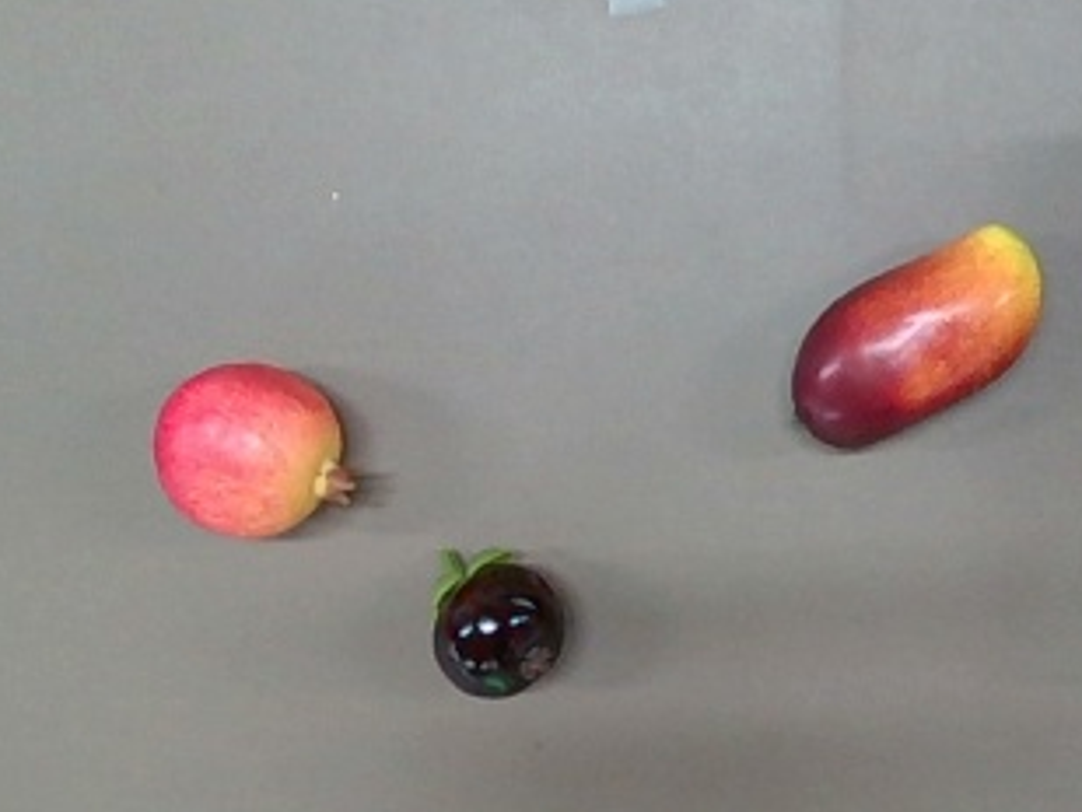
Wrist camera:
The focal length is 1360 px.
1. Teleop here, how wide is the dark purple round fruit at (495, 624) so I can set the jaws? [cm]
Roughly 5.7cm.
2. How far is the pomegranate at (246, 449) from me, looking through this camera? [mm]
Estimated at 569mm.
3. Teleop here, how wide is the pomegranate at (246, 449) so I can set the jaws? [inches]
About 3.1in, judging by the image.
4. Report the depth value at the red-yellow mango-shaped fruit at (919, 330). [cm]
Maybe 56.3cm.
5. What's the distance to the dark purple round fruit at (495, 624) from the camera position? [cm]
Its depth is about 58.7cm.
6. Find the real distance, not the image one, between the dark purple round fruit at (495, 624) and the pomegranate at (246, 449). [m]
About 0.128m.
